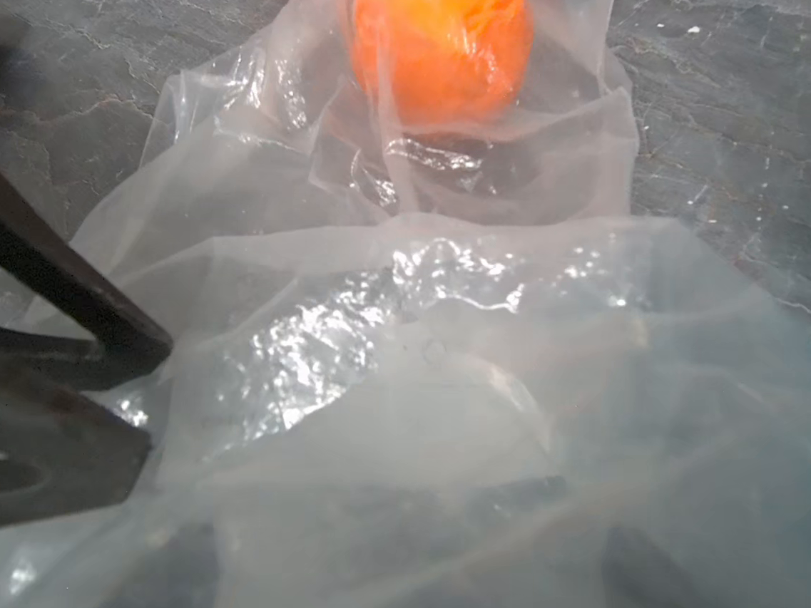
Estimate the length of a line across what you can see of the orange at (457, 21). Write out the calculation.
Real size ≈ 7.6 cm
Opposite edges: (347, 38), (532, 10)
Size in pixels = √((532 − 347)² + (38 − 10)²) = 187 px
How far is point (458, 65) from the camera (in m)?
0.18
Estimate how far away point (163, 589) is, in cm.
13.9
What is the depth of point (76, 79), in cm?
27.4
